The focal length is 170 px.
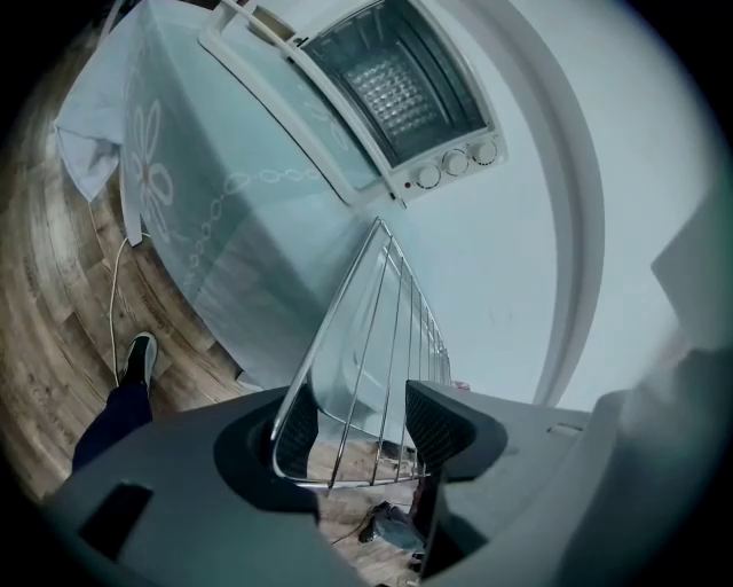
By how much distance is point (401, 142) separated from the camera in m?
0.400

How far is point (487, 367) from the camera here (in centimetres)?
98.5

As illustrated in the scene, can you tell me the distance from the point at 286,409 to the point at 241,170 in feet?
0.421

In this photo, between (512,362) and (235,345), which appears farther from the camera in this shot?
(512,362)

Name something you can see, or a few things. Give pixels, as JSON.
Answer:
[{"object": "oven", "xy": [391, 81]}, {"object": "rack", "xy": [391, 321]}]

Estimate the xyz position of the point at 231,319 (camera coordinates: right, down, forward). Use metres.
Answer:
(-0.135, 0.025, 0.148)

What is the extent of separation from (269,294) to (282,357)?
81 millimetres

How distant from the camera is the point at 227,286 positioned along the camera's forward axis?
11.8 cm

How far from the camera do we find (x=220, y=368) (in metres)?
0.561

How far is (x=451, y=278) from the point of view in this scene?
2.414ft

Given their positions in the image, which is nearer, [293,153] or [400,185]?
[293,153]

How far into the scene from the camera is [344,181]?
14.6cm

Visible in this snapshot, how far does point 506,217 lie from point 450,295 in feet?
1.374

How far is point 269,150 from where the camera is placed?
0.091m

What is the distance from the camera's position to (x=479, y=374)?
1039 millimetres

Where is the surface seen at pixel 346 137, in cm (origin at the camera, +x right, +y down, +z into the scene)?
(-3.6, -27.8, 24.2)

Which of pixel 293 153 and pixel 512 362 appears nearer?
pixel 293 153

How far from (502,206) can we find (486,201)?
0.069m
